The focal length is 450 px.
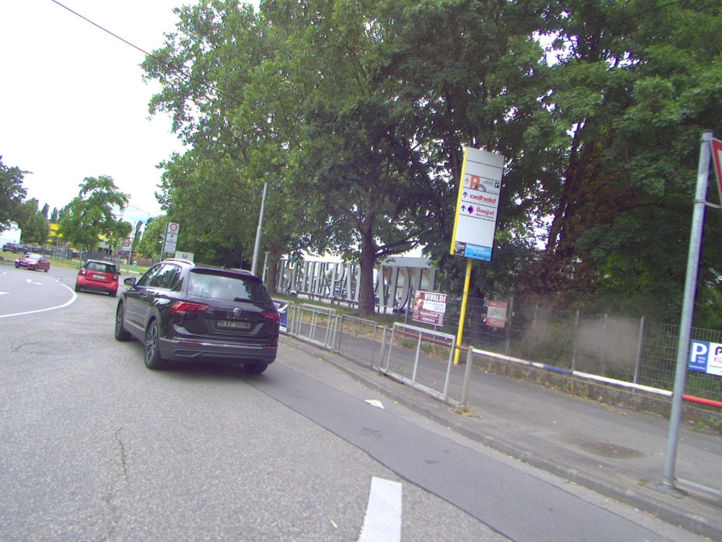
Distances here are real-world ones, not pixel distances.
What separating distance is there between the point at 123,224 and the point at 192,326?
67.6 m

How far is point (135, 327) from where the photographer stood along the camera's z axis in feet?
23.9

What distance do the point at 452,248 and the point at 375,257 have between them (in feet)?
23.0

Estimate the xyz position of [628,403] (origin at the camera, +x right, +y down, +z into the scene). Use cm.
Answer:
(496, 236, 820)

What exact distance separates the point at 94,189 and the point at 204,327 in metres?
68.4

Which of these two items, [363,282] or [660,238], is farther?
[363,282]

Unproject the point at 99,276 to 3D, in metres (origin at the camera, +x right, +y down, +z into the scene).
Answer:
(-11.68, 0.22, 19.78)

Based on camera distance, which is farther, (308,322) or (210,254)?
(210,254)

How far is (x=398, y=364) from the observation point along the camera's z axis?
403 inches

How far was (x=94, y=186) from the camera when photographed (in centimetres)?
6148

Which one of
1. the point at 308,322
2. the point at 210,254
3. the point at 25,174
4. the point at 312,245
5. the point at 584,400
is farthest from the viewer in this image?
the point at 25,174

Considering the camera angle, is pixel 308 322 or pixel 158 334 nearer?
pixel 158 334

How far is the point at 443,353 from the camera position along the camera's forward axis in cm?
1167

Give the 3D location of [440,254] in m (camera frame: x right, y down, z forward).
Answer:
(2.36, -0.46, 13.32)

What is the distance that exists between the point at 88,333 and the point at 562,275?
11000 mm

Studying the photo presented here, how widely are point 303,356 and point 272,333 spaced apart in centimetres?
407

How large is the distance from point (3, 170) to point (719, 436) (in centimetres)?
5603

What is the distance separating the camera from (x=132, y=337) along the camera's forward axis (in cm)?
825

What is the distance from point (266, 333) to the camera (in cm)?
649

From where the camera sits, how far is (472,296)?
13112 millimetres

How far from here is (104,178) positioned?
62637mm

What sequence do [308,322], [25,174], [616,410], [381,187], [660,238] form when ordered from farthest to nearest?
[25,174] > [308,322] > [381,187] > [660,238] > [616,410]

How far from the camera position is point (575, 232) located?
43.6ft
